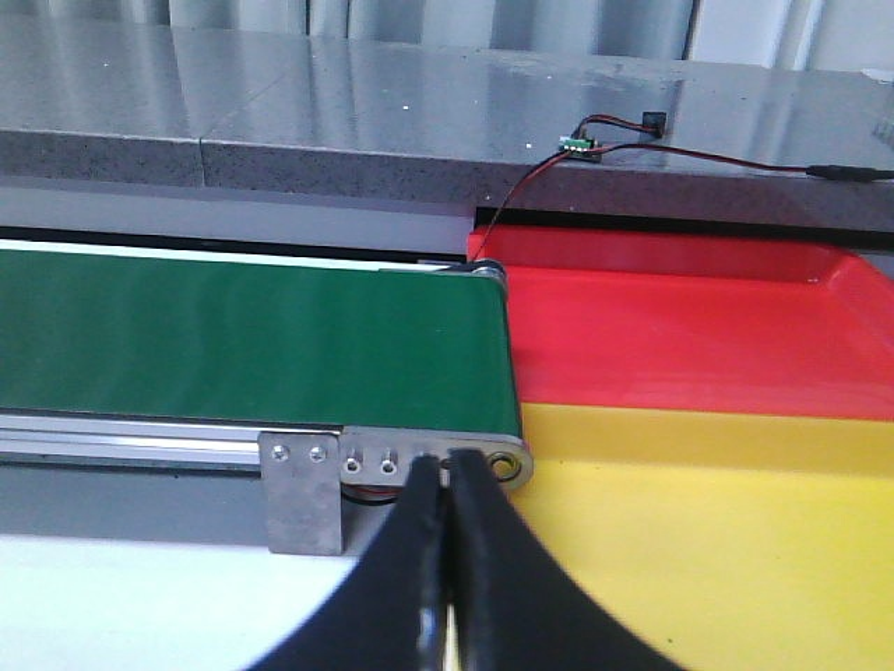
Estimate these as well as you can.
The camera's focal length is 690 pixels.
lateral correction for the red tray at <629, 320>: right
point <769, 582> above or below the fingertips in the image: below
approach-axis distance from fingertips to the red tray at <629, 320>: 0.388m
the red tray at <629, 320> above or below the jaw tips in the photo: above
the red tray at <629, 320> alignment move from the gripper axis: right by 0.135m, down by 0.112m
